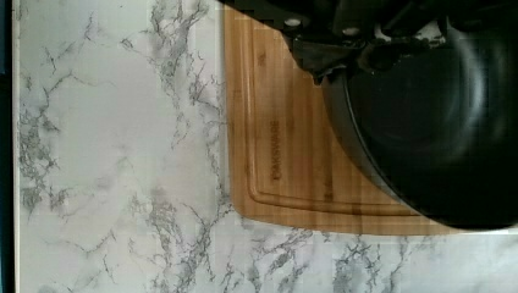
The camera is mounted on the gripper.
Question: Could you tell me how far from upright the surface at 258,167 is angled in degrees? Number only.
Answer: 90

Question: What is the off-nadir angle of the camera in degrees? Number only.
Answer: 7

